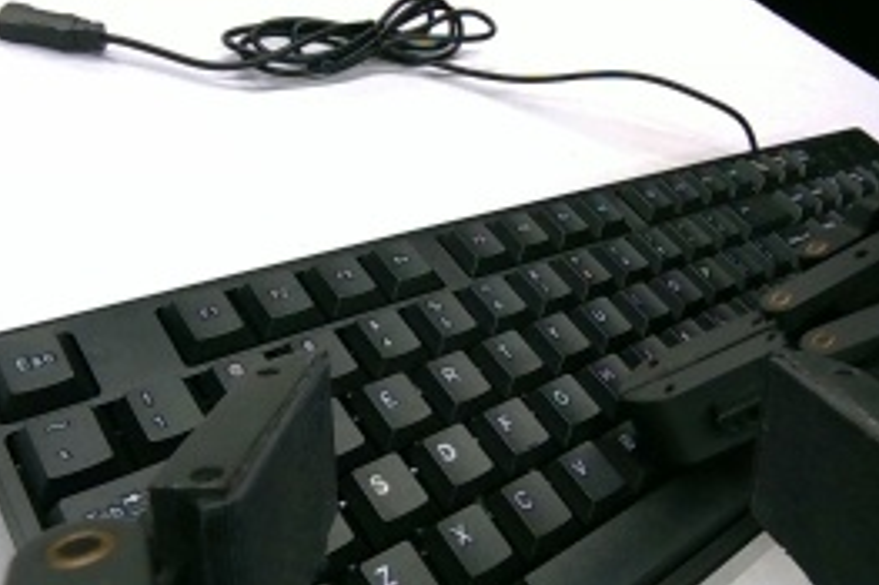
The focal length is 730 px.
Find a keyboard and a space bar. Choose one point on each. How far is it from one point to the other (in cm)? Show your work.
Keyboard: pixel (526, 539), depth: about 16.3 cm
Space bar: pixel (599, 573), depth: about 16.2 cm
Difference across the image: about 1.8 cm
Depth difference = 16.3 - 16.2 = 0.1 cm
Total distance = sqrt(difference across the image^2 + depth difference^2) = sqrt(1.8^2 + 0.1^2) = 1.8 cm
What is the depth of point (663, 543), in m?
0.17
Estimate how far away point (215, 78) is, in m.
0.28
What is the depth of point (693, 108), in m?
0.40
